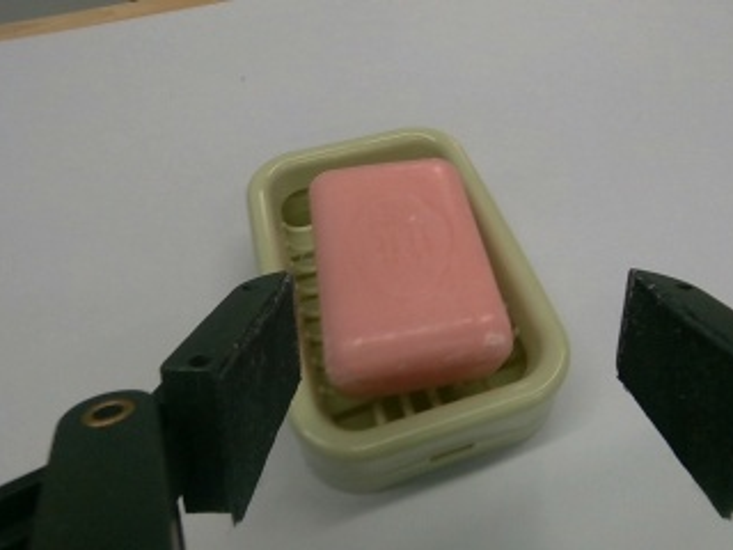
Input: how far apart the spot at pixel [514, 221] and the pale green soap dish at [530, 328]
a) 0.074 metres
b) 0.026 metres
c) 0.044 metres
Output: a
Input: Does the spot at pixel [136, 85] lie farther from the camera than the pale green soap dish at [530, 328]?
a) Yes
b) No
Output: a
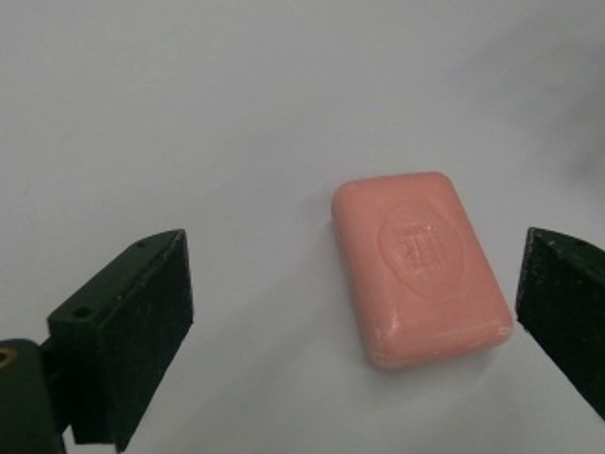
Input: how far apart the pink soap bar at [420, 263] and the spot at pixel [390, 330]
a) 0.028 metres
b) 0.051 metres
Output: a
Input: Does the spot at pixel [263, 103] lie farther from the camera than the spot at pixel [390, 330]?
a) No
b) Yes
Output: b
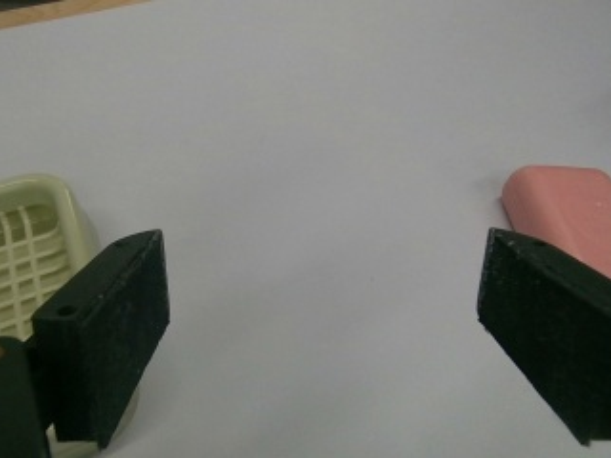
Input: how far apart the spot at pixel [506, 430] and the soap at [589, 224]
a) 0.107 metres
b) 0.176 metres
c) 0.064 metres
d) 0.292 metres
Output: a
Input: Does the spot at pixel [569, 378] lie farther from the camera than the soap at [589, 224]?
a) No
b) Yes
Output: a
